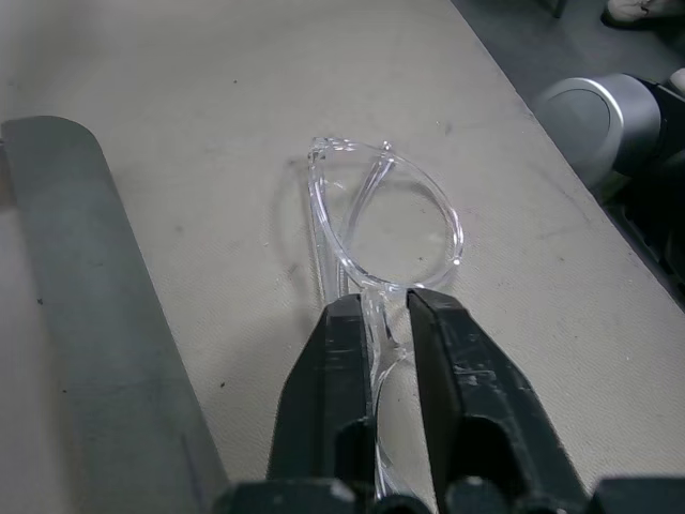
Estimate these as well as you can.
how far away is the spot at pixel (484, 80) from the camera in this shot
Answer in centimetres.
18.0 centimetres
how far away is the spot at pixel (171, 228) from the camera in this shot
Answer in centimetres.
13.6 centimetres
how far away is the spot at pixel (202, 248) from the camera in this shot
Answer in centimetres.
13.3 centimetres
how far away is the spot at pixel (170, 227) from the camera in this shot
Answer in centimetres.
13.6 centimetres
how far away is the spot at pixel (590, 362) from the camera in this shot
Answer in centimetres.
12.5 centimetres
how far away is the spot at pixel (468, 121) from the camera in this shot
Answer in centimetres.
16.9 centimetres
